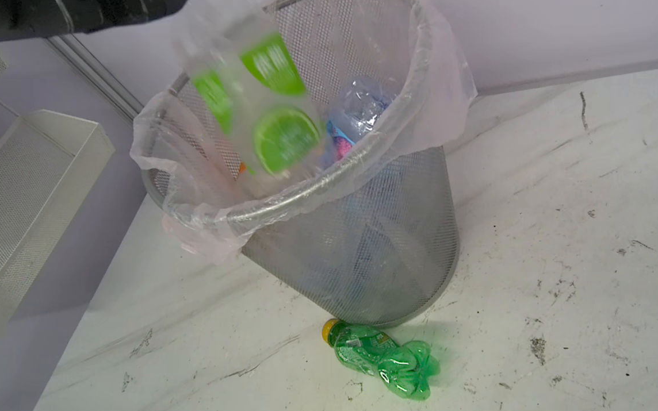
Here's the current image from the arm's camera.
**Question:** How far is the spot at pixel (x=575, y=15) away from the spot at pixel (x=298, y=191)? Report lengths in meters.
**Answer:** 0.508

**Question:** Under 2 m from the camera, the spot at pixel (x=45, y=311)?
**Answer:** yes

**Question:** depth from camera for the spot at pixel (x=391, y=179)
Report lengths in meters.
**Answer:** 0.292

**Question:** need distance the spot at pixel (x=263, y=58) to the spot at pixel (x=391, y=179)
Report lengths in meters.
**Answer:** 0.123

